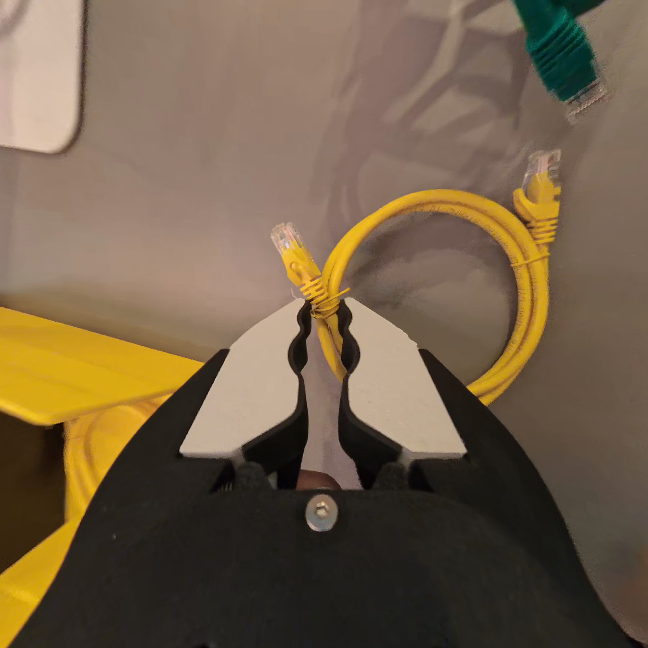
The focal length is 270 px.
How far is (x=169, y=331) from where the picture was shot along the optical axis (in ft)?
0.661

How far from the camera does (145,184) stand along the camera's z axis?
7.48 inches

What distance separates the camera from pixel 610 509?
14.7 cm

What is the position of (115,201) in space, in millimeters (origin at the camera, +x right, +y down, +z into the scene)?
(-152, -89, 198)

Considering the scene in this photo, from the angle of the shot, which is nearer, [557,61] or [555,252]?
[557,61]

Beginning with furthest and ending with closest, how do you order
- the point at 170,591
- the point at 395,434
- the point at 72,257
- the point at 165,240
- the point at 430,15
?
1. the point at 72,257
2. the point at 165,240
3. the point at 430,15
4. the point at 395,434
5. the point at 170,591

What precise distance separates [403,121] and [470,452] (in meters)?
0.163

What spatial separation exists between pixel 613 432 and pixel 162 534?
8.02 inches

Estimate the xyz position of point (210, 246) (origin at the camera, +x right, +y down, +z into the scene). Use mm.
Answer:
(-77, -52, 185)

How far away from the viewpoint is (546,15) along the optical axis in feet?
0.254

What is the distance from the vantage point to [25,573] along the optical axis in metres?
0.208

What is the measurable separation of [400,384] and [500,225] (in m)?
0.105

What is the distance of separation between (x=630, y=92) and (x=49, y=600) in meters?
0.249

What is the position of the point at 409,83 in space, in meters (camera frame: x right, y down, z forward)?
(0.045, -0.127, 0.144)

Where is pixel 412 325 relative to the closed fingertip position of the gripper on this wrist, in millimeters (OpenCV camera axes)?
(52, 11, 17)

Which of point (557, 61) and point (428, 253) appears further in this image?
point (428, 253)

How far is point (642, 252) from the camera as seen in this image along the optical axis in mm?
130

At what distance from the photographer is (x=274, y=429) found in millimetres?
67

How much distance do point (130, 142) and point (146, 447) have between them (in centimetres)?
21.9

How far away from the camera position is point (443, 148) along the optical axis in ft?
0.474

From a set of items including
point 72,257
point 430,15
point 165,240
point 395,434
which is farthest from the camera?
point 72,257

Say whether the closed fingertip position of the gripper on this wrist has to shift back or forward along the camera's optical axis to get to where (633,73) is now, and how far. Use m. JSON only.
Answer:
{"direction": "back", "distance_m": 0.020}

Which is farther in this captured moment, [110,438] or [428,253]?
[110,438]

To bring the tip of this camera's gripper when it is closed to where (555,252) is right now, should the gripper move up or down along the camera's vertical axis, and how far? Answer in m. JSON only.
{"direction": "up", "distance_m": 0.026}

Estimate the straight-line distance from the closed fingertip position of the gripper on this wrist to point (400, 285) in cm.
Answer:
4.9

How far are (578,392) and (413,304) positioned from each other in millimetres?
96

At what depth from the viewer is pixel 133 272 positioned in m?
0.202
